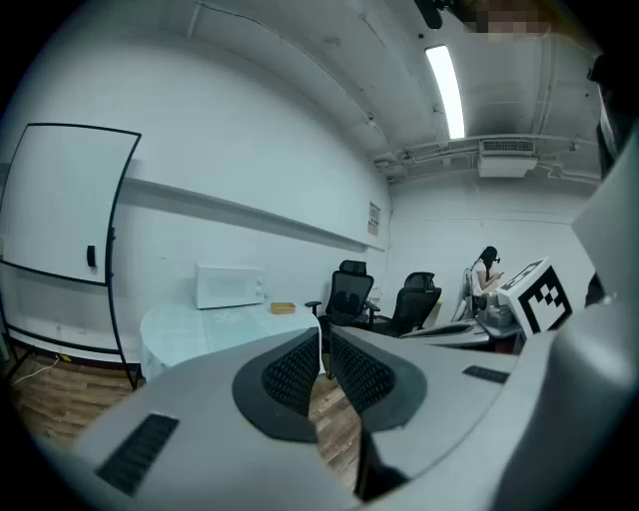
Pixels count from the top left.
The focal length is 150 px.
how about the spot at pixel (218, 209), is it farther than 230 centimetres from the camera no
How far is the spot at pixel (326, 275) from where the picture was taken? approx. 203.6 centimetres
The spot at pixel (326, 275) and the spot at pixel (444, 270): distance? approx. 211.4 centimetres
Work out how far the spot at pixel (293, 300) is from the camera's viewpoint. approx. 165.0 centimetres
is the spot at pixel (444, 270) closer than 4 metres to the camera yes
